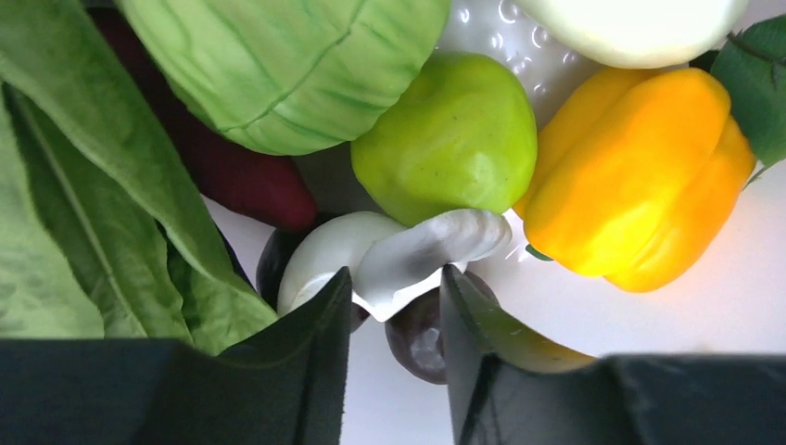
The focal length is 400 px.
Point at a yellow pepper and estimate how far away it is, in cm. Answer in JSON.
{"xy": [645, 164], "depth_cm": 13.1}
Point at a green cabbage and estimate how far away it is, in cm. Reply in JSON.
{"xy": [287, 69], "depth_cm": 9.1}
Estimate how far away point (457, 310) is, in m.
0.103
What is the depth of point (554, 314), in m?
0.262
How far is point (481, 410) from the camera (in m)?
0.075
